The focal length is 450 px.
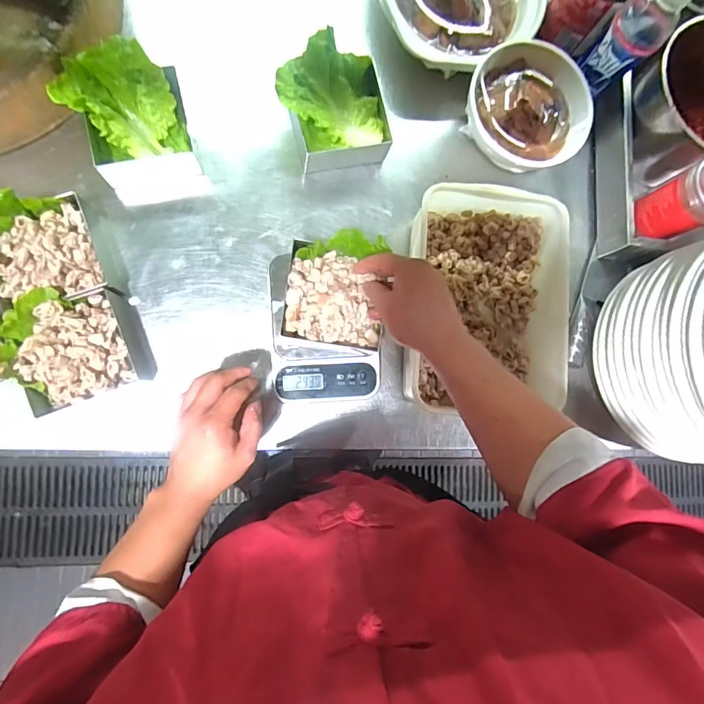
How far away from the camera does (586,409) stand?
26.95 inches

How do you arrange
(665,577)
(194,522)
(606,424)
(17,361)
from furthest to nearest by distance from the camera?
1. (606,424)
2. (17,361)
3. (194,522)
4. (665,577)

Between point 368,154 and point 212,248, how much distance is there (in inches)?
10.30

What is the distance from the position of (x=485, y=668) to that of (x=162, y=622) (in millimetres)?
220

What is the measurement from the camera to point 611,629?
0.796 feet

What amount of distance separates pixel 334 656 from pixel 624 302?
56.9cm

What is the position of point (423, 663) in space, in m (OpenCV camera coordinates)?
(0.038, 0.164, 0.236)

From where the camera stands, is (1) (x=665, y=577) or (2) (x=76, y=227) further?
(2) (x=76, y=227)

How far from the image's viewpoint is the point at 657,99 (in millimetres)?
639

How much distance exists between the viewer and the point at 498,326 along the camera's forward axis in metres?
0.65

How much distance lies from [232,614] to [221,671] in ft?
0.15

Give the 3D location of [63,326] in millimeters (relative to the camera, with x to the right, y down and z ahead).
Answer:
(-330, -30, 511)

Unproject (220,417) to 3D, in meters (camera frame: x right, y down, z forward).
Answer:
(-0.131, 0.065, 0.445)

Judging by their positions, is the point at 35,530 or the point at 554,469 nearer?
the point at 554,469

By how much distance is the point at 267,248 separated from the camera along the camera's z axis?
62.4 centimetres

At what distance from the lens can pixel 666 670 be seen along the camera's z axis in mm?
212

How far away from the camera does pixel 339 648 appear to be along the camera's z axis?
9.84 inches

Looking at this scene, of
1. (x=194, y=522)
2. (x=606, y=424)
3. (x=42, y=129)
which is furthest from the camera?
(x=606, y=424)

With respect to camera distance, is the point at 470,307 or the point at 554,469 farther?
the point at 470,307

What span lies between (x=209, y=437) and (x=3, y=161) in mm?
487

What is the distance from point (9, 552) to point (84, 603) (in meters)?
1.22

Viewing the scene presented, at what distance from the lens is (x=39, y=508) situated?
4.270 feet

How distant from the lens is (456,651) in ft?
0.78
